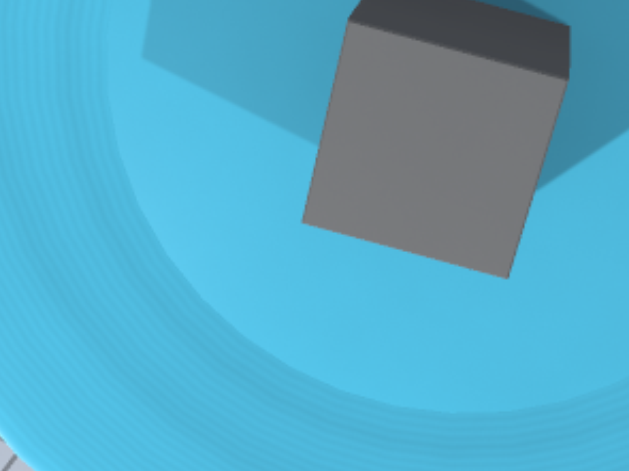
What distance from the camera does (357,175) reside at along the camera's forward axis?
0.836ft

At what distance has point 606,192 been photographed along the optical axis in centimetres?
29.1

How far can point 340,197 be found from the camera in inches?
10.12

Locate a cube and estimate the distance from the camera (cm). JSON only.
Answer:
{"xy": [438, 124], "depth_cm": 24.8}

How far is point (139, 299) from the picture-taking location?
318mm
